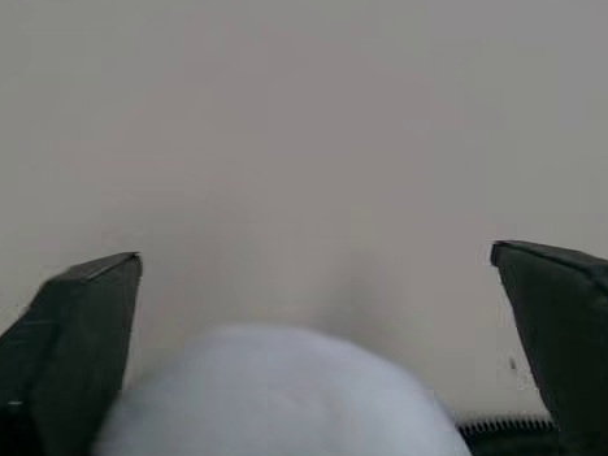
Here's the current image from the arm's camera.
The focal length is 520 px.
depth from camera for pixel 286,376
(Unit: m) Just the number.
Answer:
0.082
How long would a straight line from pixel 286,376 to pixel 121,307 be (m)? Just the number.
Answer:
0.031
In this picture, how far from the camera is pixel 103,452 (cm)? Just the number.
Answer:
7.0
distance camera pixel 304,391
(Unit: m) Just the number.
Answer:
0.081
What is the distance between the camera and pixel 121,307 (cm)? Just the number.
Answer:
8.6
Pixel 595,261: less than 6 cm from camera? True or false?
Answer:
false
